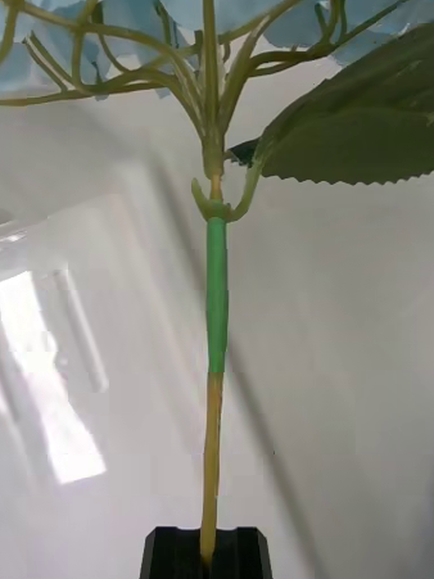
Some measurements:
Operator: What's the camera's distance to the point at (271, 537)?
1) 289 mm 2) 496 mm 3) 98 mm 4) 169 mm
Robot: 1) 289 mm
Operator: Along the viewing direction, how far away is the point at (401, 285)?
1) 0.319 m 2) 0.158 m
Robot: 1) 0.319 m
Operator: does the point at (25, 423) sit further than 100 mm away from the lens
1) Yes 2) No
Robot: 1) Yes
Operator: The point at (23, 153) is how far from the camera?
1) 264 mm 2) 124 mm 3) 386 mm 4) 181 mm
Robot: 1) 264 mm
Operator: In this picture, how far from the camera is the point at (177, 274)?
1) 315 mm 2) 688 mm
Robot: 1) 315 mm
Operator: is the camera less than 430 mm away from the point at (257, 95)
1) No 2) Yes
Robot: 2) Yes
